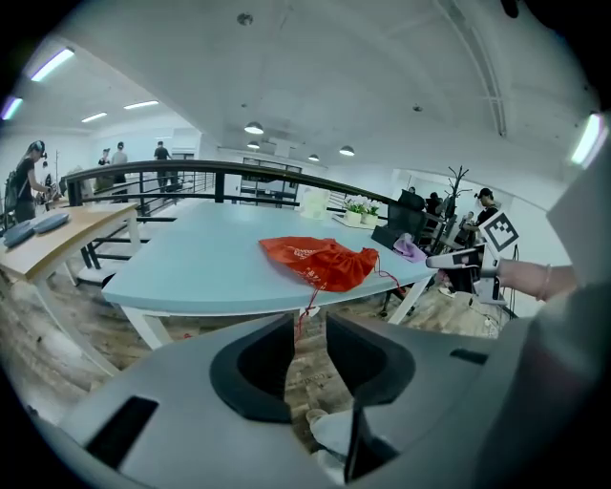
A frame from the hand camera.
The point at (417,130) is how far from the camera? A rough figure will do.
about 2.47 m
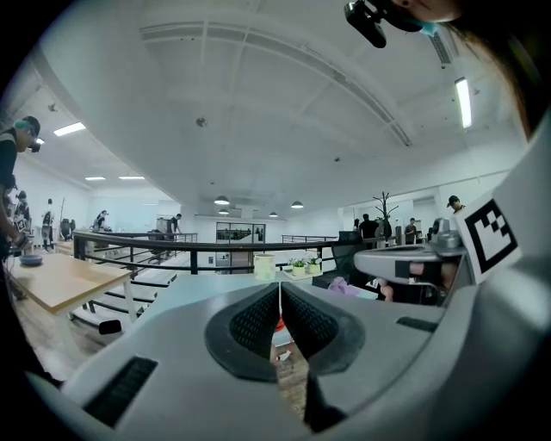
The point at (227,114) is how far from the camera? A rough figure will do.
about 2.16 m
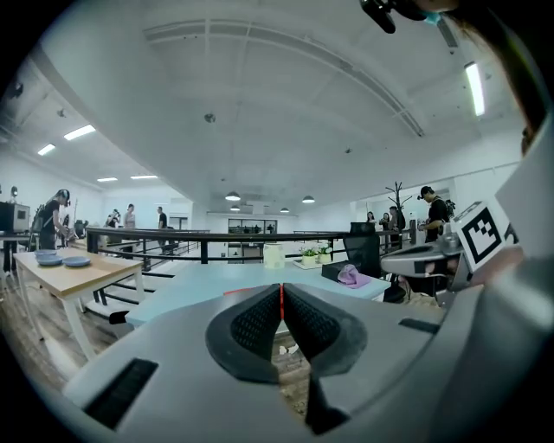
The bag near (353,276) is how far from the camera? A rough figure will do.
about 0.64 m
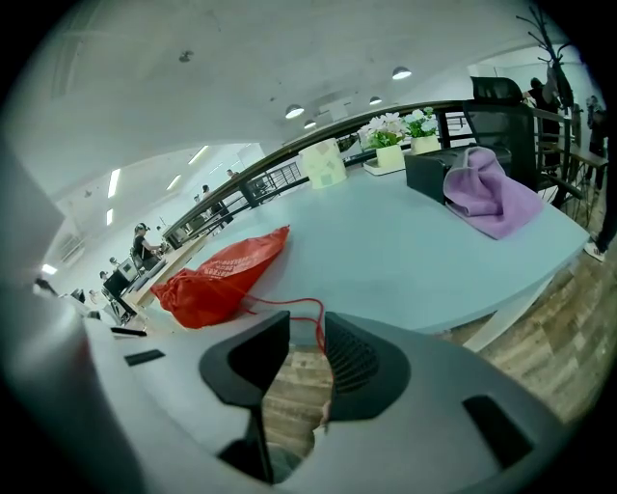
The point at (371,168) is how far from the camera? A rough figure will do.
about 0.51 m
